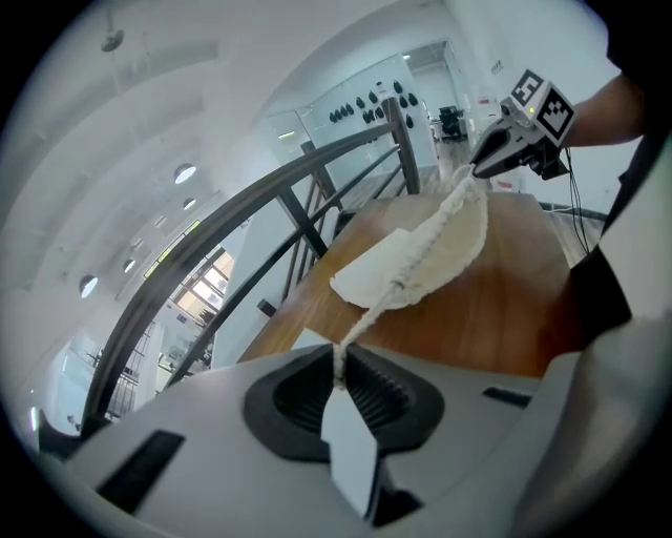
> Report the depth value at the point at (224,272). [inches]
225.1 in
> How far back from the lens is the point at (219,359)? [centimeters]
164.9 cm
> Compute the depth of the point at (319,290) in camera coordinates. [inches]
15.3 in
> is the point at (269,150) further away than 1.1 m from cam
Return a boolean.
true
